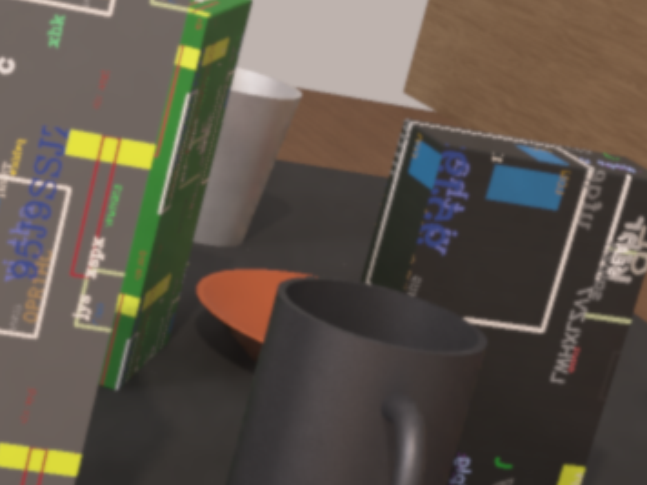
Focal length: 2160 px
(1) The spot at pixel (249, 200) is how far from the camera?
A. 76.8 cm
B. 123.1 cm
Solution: B
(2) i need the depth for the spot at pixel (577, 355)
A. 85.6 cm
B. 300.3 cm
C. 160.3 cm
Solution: A
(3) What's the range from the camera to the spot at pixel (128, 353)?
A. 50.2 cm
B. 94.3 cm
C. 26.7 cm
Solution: B
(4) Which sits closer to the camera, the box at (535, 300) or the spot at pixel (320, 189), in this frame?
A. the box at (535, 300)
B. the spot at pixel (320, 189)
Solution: A
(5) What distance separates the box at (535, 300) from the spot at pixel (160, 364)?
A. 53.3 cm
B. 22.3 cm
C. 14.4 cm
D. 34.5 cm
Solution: B
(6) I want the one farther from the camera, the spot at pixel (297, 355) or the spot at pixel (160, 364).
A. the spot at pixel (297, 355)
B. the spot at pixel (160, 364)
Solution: B
